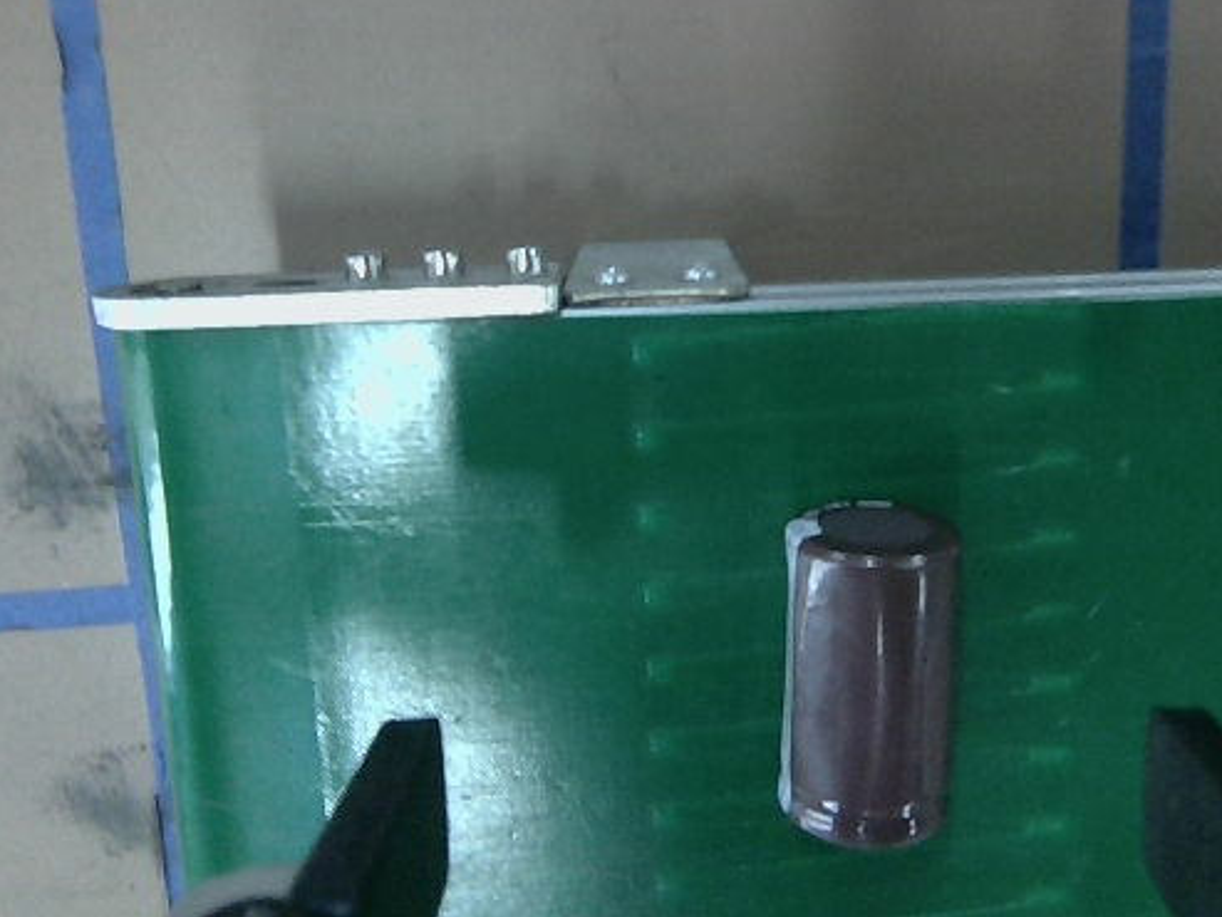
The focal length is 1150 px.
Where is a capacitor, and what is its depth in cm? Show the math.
Location: (873, 566)
Endpoints: (863, 846), (873, 505)
Size in pixels = √((873 - 863)² + (846 - 505)²) = 341 px
Physical size ≈ 6.2 cm
Distance = focal length · physical size / size in pixels = 1150 · 6.2 / 341 = 20.9 cm
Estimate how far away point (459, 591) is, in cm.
20.8
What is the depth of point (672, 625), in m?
0.211
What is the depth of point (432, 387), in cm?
20.1
